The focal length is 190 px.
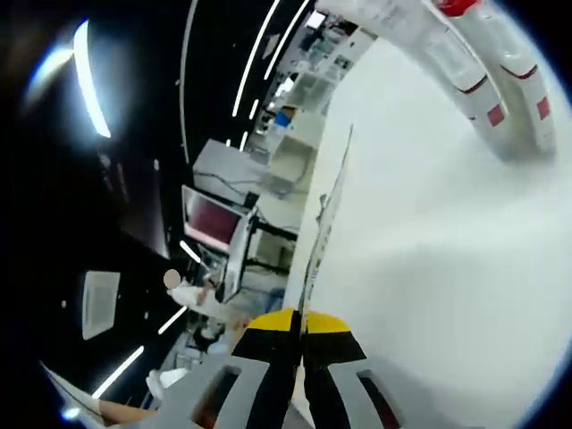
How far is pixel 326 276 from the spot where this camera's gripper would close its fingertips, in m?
0.187

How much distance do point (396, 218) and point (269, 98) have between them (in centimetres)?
485.4

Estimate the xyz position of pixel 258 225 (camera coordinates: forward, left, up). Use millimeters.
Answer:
(774, 164, -8)

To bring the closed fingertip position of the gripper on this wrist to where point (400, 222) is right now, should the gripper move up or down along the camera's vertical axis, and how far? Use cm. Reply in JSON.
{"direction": "up", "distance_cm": 5.6}

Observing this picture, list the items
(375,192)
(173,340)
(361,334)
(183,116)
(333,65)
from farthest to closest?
(173,340) > (183,116) > (333,65) > (375,192) > (361,334)

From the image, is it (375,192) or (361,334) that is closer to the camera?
(361,334)

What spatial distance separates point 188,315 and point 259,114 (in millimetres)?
5387

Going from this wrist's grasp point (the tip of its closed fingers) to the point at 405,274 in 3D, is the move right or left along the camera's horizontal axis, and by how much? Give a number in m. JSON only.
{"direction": "right", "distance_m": 0.099}

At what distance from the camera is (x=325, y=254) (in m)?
0.340

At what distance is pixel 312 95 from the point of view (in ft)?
5.016

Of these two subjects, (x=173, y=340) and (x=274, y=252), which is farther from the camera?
(x=173, y=340)

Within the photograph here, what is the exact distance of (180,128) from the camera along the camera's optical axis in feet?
9.003

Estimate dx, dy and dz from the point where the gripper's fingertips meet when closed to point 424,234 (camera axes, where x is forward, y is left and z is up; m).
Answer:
(0.035, -0.117, 0.044)

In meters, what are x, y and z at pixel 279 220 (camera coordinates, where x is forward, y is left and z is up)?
(2.002, 0.201, 0.035)

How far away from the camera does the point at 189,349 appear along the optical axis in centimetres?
349.1

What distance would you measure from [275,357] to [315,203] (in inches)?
17.22

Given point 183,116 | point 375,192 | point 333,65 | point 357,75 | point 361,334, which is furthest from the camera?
point 183,116

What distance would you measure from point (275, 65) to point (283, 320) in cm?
496.7

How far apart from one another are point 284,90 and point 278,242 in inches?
149.81

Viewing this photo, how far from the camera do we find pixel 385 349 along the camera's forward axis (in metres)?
0.147

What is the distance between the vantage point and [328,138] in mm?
578

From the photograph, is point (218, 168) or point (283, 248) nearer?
point (283, 248)

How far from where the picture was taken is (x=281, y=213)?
6.737 feet

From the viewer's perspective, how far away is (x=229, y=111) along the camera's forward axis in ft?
12.655

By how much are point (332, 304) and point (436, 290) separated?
167 millimetres

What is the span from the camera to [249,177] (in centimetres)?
408.4

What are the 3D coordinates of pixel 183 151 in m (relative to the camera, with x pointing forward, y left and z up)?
(3.260, 2.425, 1.528)
